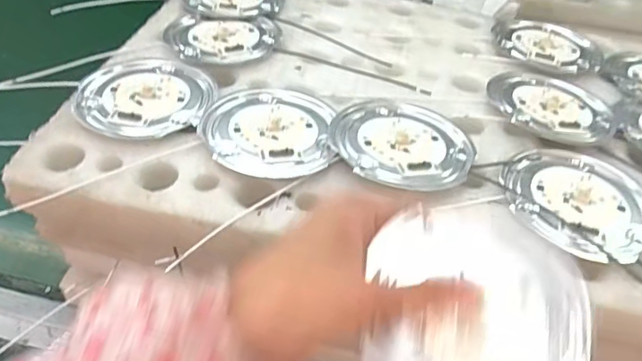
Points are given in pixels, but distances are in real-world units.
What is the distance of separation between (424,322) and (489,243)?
0.052 metres

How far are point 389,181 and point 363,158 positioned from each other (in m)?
0.025

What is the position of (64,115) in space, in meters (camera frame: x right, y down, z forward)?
(-0.192, -0.048, 0.382)

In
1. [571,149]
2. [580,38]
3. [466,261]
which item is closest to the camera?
[466,261]

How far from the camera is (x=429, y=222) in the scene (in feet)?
0.857

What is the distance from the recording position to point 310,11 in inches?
21.17

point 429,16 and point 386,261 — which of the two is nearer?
point 386,261

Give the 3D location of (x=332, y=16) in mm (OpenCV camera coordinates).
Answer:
(12, -170, 533)

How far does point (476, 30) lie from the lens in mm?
526

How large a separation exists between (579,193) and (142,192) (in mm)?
296

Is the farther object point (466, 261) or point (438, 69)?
point (438, 69)

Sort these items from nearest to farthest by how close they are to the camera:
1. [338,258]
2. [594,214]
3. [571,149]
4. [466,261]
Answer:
1. [338,258]
2. [466,261]
3. [594,214]
4. [571,149]

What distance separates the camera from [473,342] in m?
0.232

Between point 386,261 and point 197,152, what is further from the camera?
point 197,152

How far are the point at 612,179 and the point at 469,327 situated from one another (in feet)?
0.679

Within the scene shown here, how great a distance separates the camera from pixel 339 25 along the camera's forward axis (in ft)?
1.693

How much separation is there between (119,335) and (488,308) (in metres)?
0.160

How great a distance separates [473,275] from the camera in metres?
0.249

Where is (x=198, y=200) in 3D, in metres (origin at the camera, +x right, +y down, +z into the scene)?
(-0.079, 0.013, 0.333)

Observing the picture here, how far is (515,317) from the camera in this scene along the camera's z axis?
0.775ft

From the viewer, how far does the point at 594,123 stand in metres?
0.417

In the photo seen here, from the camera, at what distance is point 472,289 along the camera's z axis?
23.8 centimetres

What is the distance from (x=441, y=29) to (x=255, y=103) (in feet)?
0.762
